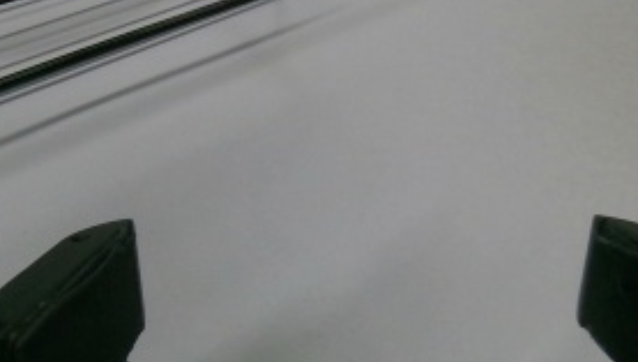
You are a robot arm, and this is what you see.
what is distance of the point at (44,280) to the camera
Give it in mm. Roughly 67 millimetres
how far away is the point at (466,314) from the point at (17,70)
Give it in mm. Roughly 184 millimetres
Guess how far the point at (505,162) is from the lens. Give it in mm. Roughly 181 millimetres
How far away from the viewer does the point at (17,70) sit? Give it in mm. Roughly 190 millimetres
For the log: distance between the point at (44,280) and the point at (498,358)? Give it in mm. Roughly 116 millimetres
